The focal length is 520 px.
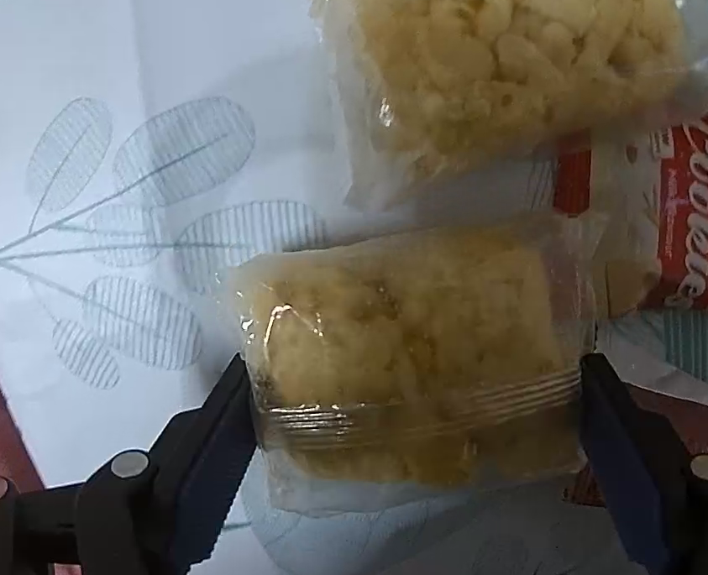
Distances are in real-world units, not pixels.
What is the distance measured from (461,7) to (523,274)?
5.7 cm

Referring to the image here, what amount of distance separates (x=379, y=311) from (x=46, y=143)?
0.100 m

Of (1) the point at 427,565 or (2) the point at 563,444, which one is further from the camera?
(1) the point at 427,565

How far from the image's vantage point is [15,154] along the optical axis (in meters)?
0.119

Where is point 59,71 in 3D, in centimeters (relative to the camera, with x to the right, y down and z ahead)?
(-8.2, -5.5, 11.6)

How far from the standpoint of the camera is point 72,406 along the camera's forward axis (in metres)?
0.134

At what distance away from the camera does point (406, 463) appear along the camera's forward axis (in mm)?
106

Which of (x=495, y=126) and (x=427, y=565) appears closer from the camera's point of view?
(x=495, y=126)

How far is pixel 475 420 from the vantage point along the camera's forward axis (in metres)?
0.104

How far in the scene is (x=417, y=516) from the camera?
0.489 ft

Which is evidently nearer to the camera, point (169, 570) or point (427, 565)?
point (169, 570)

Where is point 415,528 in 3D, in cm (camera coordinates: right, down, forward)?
(1.7, 7.6, 15.0)

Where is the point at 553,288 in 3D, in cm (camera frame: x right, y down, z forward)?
(4.2, 0.1, 10.3)

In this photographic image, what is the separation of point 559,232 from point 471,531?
0.102 meters

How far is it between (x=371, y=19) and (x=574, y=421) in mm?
96

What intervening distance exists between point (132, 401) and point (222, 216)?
0.059m

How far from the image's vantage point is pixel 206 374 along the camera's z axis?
0.135 meters

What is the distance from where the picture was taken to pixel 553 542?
158 millimetres

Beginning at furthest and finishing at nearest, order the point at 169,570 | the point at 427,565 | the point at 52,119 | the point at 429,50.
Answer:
the point at 427,565 > the point at 52,119 > the point at 429,50 > the point at 169,570

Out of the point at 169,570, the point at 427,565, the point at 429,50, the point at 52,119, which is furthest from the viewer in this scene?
the point at 427,565

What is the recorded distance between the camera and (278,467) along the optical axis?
0.110 m

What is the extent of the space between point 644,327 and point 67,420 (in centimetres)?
17.8

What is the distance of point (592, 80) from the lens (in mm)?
97
